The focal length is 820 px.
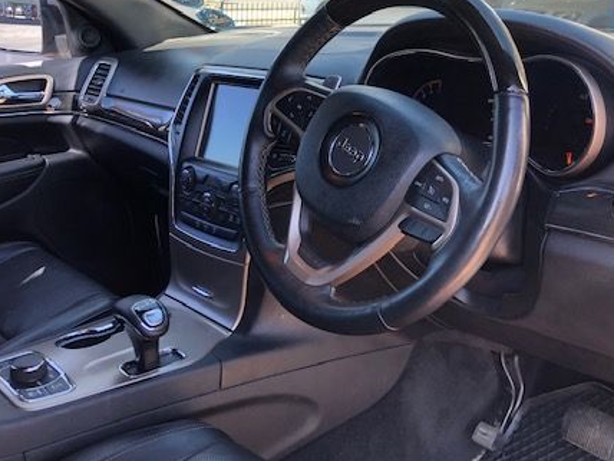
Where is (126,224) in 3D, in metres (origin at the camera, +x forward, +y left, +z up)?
(3.10, 0.68, 0.02)

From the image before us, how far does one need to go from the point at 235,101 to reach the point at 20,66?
1.14 m

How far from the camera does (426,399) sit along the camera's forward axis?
2.28m

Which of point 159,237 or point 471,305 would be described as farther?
point 159,237

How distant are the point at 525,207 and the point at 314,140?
17.9 inches

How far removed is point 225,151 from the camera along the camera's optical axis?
2215mm

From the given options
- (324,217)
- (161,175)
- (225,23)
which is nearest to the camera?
(324,217)

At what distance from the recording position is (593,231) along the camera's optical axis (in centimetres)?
150

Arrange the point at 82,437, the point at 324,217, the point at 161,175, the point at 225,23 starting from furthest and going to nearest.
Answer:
the point at 225,23 → the point at 161,175 → the point at 82,437 → the point at 324,217

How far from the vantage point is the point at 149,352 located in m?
1.83

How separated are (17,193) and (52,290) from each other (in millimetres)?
627

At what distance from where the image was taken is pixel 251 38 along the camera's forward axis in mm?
2834

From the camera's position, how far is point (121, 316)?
72.6 inches

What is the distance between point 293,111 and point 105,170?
5.29 feet

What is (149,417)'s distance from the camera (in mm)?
1792

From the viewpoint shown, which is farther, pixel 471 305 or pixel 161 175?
pixel 161 175

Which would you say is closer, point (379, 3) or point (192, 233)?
point (379, 3)

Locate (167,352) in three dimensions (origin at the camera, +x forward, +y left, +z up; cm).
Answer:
(194, 33, -28)

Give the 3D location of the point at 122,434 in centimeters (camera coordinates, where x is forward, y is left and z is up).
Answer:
(172, 38, -42)

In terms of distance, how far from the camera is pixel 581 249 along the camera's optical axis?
4.99 ft

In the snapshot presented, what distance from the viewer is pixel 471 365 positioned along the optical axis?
2.28m

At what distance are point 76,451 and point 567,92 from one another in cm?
120

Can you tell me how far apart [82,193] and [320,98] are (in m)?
1.69
